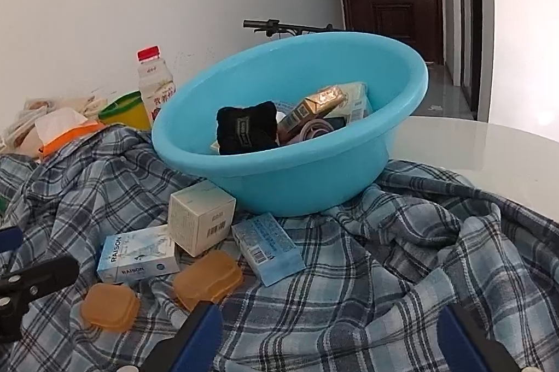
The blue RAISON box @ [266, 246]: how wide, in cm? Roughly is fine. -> ~4 cm
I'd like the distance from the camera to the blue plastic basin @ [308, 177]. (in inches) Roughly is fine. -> ~11 in
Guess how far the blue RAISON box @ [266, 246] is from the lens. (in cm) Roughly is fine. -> ~29 cm
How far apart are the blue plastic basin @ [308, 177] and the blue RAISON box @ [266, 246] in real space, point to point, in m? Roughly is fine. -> ~0.07 m
